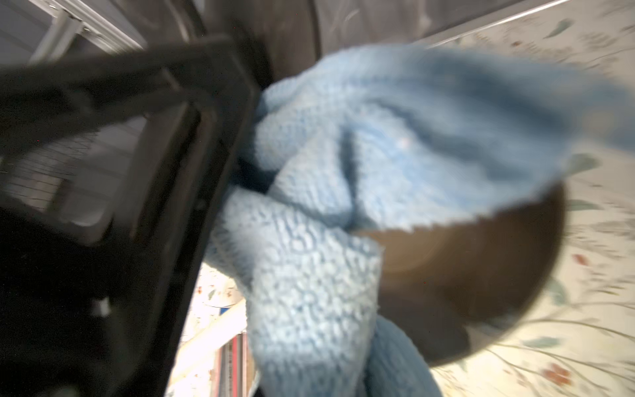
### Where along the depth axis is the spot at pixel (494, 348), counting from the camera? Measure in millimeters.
218 millimeters

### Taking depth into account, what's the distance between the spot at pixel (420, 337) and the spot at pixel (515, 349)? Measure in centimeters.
21.0 centimeters

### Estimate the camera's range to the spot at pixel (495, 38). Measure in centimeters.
31.0 centimeters

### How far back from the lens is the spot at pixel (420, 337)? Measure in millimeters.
91 millimeters

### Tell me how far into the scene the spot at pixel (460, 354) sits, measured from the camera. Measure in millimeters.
71 millimeters

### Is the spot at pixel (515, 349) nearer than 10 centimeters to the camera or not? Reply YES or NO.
NO

